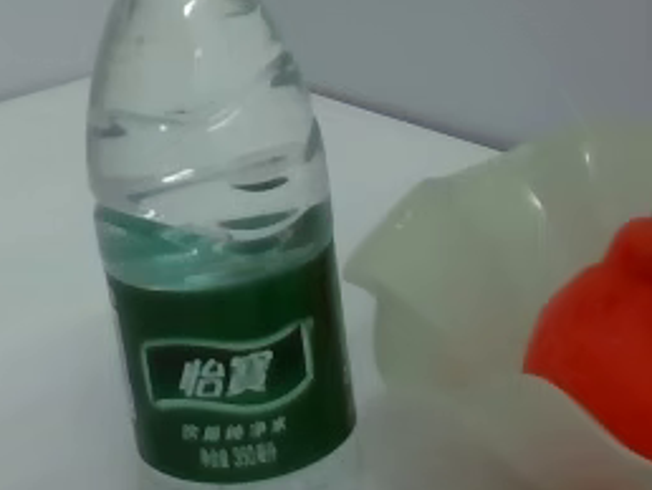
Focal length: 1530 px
Estimate how far the spot at pixel (544,215) lies from the spot at pixel (223,46) in the physical scene. Somewhere around 16.9 centimeters.
What is the depth value of the spot at pixel (152,162)? That's 36.5 centimeters.
Which of the spot at pixel (223,46) and the spot at pixel (77,26) is at the greater distance from the camera? Looks like the spot at pixel (77,26).
Is it the spot at pixel (544,215) or the spot at pixel (241,130) that's closer to the camera? Looks like the spot at pixel (241,130).
Checking: how far is the spot at pixel (294,380) from my camera right now? Estimated at 38.3 centimeters.
Along the viewing direction, how far away is the spot at pixel (29,488)? The depth is 45.5 centimeters.
Kindly provide the distance between the spot at pixel (29,488) and the spot at pixel (294,380). Roughly 11.5 centimeters in a straight line.
Quick check: how far is the spot at pixel (241,130) from the spot at pixel (77,26)? Approximately 53.8 centimeters.
